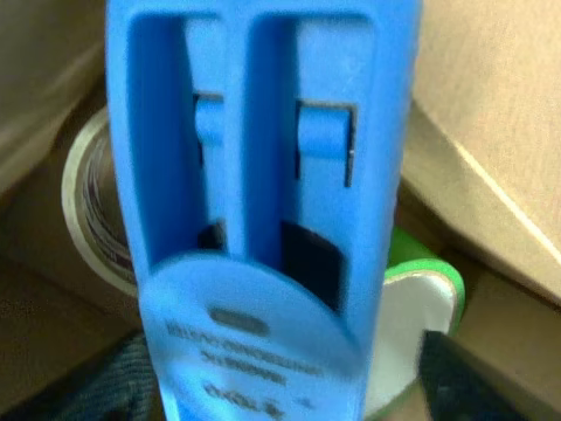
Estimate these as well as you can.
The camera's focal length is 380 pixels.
<question>Which direction, right or left, do you sweep the tape roll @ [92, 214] to get it closer to the gripper, as the camera sees it?</question>
<answer>right</answer>
<question>Measuring x from the photo's centre, increasing to the right, is the tape roll's horizontal error positive or negative?</question>
<answer>negative</answer>
